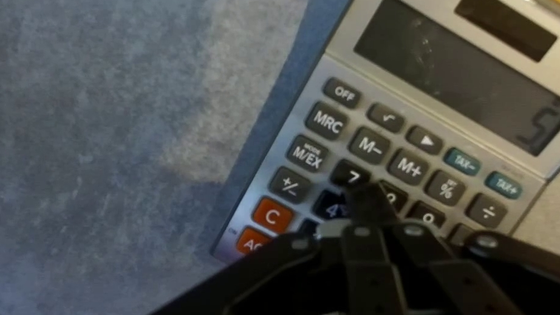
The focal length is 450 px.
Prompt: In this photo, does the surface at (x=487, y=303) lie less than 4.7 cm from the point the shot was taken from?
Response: no

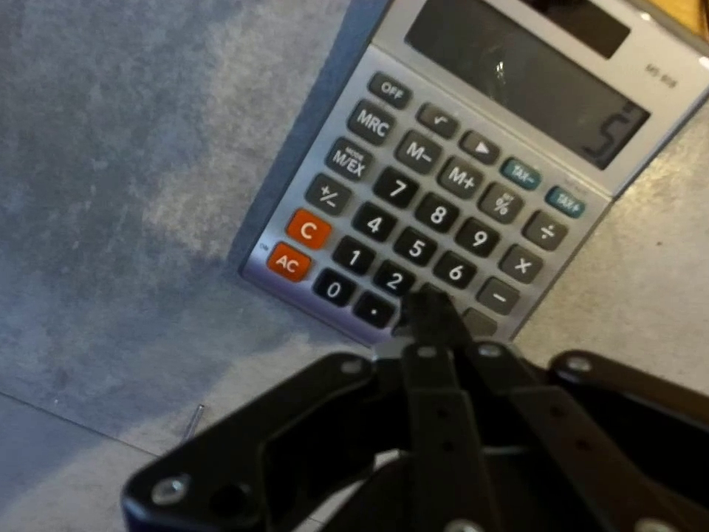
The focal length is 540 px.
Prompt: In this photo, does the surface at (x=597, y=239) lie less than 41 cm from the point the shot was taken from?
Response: yes

